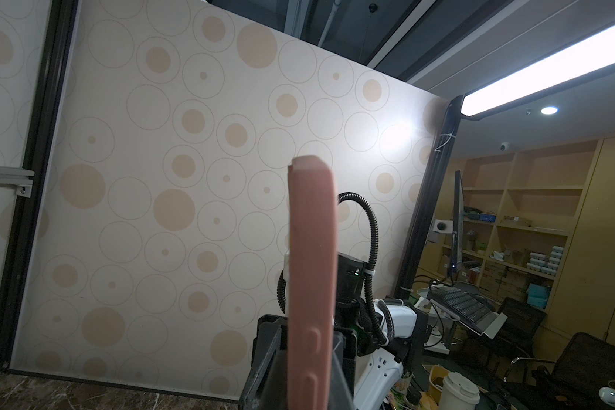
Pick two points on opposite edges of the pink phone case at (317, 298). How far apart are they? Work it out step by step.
Real size ≈ 1.1 cm
Opposite edges: (289, 298), (334, 298)
Size in the image = 334 - 289 = 45 px
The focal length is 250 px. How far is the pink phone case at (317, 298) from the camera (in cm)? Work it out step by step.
Distance from the camera = focal length × real size / size in the image = 250 × 1.1 / 45 = 6.1 cm
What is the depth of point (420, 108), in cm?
74.0
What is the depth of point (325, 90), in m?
0.69
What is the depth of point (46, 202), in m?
0.62
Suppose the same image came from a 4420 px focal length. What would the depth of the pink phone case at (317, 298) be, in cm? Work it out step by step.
Distance from the camera = focal length × real size / size in the image = 4420 × 1.1 / 45 = 108.0 cm
